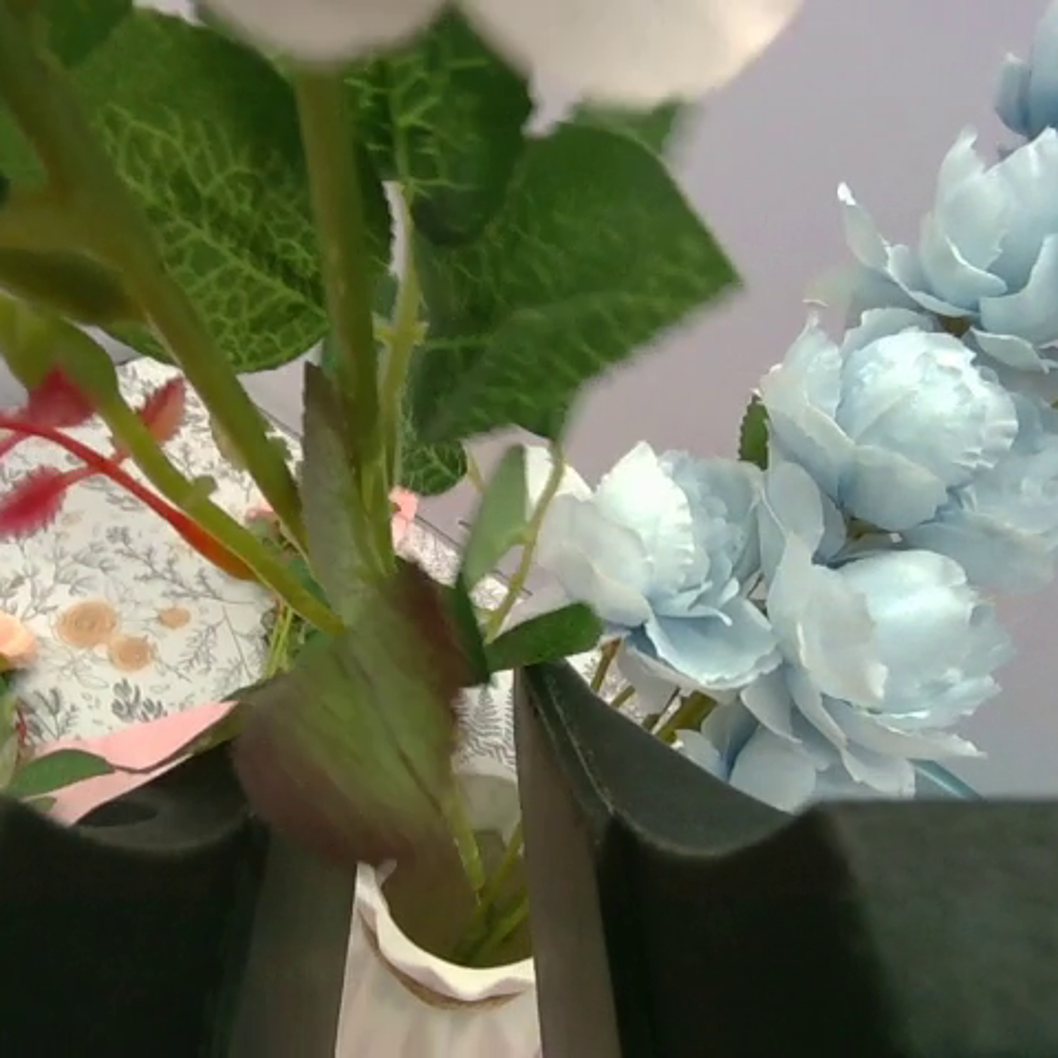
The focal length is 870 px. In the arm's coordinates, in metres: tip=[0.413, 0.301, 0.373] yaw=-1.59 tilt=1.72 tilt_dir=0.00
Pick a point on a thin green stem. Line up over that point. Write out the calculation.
Thin green stem: pixel (89, 192)
Where the gripper would land: (388, 946)
Gap right in the image ≈ -0.042 m
Gap up in the image ≈ -0.019 m, after correcting for the viewing angle (in raw pixels, the point is above the landing spot)
Image right, in the arm's axes = (cos(yaw), sin(yaw)) = (cos(-1.59), sin(-1.59)) = (-0.019, -1.000)
Image up, in the arm's axes = (-sin(yaw), cos(yaw)) = (1.000, -0.019)
Move = gap right * image right + gap up * image up = -0.042 * (-0.019, -1.000) + (-0.019) * (1.000, -0.019) = (-0.018, 0.042) m
Goal = tip + move = (0.413, 0.301) + (-0.018, 0.042) = (0.395, 0.343) m
Length of the move = sqrt((-0.018)^2 + 0.042^2) = 0.046 m
Lined up already (within 0.02 m)? 0.046 >= 0.02, so no
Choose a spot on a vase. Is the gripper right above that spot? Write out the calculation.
Vase: pixel (413, 1003)
Where the gripper would land: (388, 946)
Gap right in the image ≈ 0.009 m
Gap up in the image ≈ -0.006 m
Image right, in the arm's axes = (cos(yaw), sin(yaw)) = (cos(-1.59), sin(-1.59)) = (-0.019, -1.000)
Image up, in the arm's axes = (-sin(yaw), cos(yaw)) = (1.000, -0.019)
Move = gap right * image right + gap up * image up = 0.009 * (-0.019, -1.000) + (-0.006) * (1.000, -0.019) = (-0.006, -0.009) m
Goal = tip + move = (0.413, 0.301) + (-0.006, -0.009) = (0.407, 0.292) m
Length of the move = sqrt((-0.006)^2 + (-0.009)^2) = 0.011 m
Lined up (within 0.02 m)? 0.011 < 0.02, so yes
